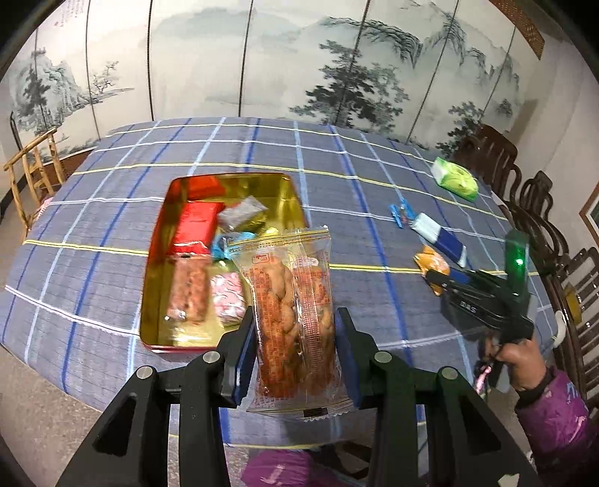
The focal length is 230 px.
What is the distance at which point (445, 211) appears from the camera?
1.465ft

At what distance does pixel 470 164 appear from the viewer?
1.073 m

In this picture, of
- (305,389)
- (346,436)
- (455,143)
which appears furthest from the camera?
(455,143)

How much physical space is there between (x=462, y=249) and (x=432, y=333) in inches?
7.67

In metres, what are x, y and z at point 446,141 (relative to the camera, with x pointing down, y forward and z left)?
(-0.751, 1.164, -0.983)

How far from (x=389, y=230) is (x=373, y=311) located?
0.156m

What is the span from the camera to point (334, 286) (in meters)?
0.278

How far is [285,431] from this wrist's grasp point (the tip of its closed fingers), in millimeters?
136

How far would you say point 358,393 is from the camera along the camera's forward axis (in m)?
0.064

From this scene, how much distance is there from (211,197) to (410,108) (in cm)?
125.5

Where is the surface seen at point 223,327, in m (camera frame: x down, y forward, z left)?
(0.075, 0.221, 0.077)

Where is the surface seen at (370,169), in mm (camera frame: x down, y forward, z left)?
(-196, 483, -165)

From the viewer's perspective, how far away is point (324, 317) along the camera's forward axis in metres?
0.108

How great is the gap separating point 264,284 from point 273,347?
31 mm

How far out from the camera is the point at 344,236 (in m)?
0.334

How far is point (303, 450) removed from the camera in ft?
0.521

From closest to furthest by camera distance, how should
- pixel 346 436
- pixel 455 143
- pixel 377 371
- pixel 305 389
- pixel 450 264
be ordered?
1. pixel 377 371
2. pixel 305 389
3. pixel 346 436
4. pixel 450 264
5. pixel 455 143

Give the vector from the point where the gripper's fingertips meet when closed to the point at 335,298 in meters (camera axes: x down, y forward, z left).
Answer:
(0.016, 0.138, -0.044)

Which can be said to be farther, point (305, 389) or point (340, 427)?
point (340, 427)

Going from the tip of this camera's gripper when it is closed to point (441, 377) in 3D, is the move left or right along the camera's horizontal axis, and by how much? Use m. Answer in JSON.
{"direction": "right", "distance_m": 0.049}

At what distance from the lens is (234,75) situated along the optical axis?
2.674 feet

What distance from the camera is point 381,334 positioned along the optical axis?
24.7 centimetres

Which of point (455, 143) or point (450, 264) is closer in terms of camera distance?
point (450, 264)

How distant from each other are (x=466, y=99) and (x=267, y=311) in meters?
1.644

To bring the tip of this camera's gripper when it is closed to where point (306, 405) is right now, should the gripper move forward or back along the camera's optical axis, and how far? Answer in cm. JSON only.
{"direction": "back", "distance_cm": 3.7}

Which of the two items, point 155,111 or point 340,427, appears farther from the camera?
point 155,111

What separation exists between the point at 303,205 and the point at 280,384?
30.0cm
